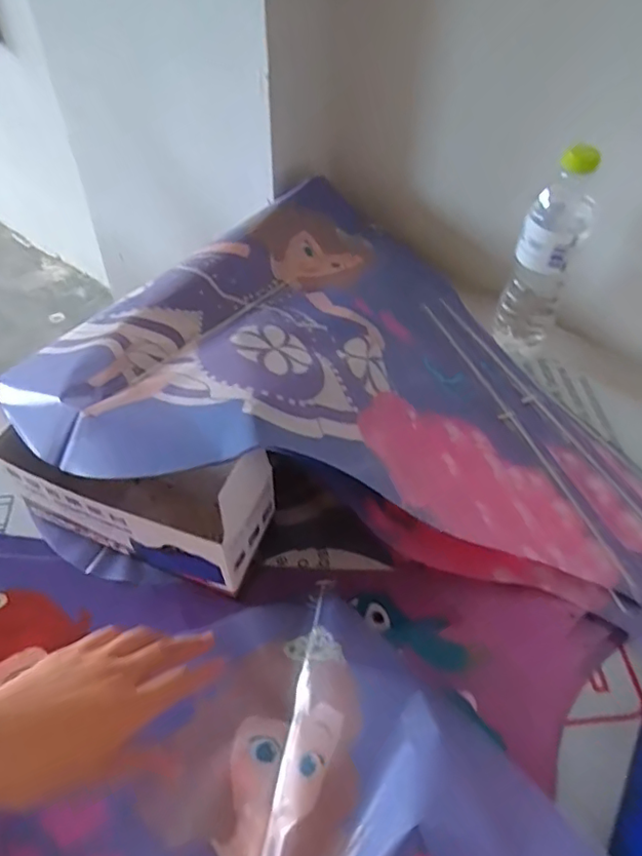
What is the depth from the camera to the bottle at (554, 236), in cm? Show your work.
Edge pixels: (589, 144), (506, 349)
Physical size parallel to the image plane: about 22.8 cm
Apparent size = sqrt((589 - 506)^2 + (349 - 144)^2) = 221 px
Focal length: about 590 px
Depth = focal length * physical size / apparent size = 590 * 22.8 / 221 = 60.9 cm
